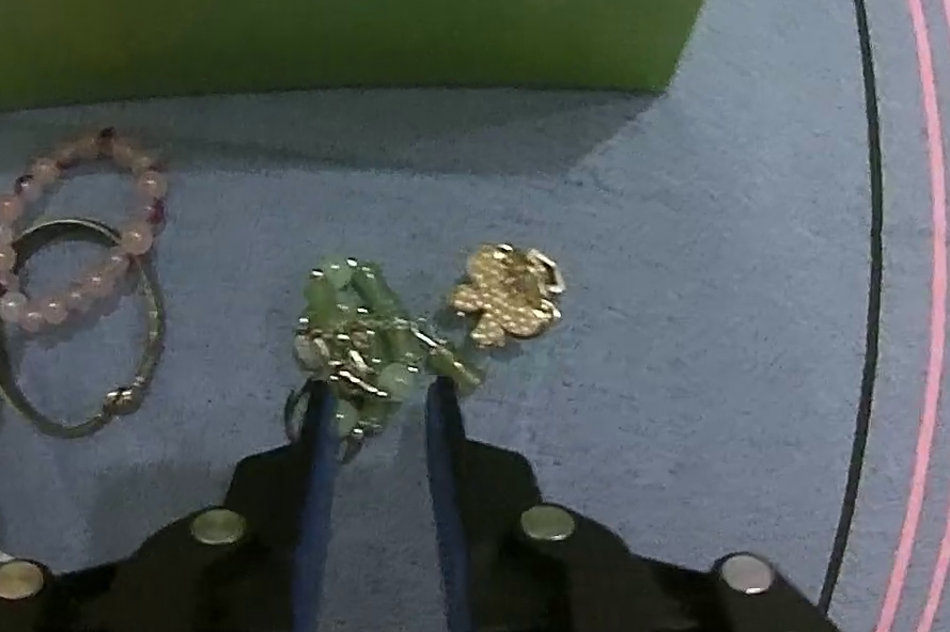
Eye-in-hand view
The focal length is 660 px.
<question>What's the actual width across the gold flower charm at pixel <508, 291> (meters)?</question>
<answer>0.022 meters</answer>
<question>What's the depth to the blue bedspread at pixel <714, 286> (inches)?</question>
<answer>5.2 inches</answer>
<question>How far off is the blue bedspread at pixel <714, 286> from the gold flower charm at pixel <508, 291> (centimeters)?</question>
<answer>4.8 centimeters</answer>
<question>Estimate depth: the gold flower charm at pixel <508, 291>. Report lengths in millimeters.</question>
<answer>130 millimeters</answer>
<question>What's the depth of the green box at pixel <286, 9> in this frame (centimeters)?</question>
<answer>12.4 centimeters</answer>
